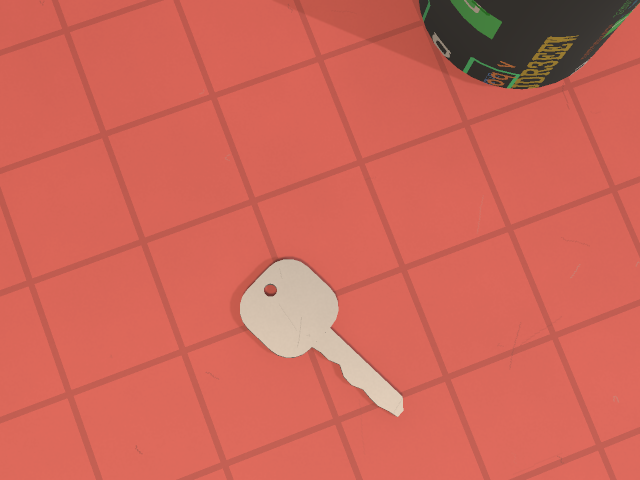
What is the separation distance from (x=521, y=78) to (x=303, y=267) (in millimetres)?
88

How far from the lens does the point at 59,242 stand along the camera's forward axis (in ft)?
1.172

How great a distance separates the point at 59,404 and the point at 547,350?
14.9cm

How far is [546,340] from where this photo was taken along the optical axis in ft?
1.183

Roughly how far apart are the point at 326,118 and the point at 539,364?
10.1 centimetres

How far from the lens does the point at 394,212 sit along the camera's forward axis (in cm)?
36.5

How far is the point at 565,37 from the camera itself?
0.321 metres

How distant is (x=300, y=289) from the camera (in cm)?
35.6

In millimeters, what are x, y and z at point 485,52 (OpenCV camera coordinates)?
(49, -55, 344)

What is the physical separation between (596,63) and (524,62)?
4.6 cm

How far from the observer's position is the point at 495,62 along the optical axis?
0.348 metres

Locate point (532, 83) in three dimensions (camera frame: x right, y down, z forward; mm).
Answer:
(66, -49, 362)

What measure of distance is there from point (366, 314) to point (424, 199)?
4.1 centimetres

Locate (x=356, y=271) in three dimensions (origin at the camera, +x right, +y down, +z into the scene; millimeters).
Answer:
(11, 10, 361)

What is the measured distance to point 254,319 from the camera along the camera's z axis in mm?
354

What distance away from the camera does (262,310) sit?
1.162 ft

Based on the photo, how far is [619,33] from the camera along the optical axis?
1.243 ft

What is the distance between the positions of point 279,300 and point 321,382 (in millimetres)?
28
